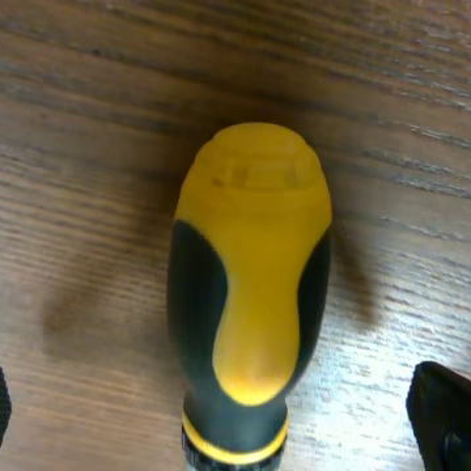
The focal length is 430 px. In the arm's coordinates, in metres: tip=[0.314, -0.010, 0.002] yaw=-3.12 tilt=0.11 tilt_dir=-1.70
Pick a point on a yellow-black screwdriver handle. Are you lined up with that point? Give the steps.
Yellow-black screwdriver handle: pixel (249, 288)
Spot straight below the gripper: (207, 386)
Gap right in the picture ≈ 0.006 m
Gap up in the picture ≈ 0.033 m
Picture right, in the arm's axes = (cos(yaw), sin(yaw)) = (cos(-3.12), sin(-3.12)) = (-1.000, -0.022)
Picture up, in the arm's axes = (-sin(yaw), cos(yaw)) = (0.022, -1.000)
Move = gap right × picture right + gap up × picture up = 0.006 × (-1.000, -0.022) + 0.033 × (0.022, -1.000) = (-0.005, -0.033) m
Target = tip + move = (0.314, -0.010) + (-0.005, -0.033) = (0.309, -0.043) m
Distance to move = √((-0.005)² + (-0.033)²) = 0.033 m
Lined up (within 0.02 m)? 0.033 ≥ 0.02, so no
